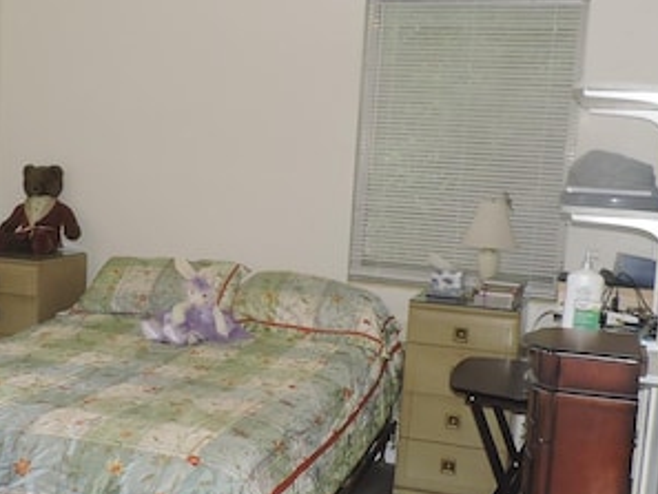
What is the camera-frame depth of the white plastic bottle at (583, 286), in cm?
311.1
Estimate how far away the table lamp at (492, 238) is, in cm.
416.6
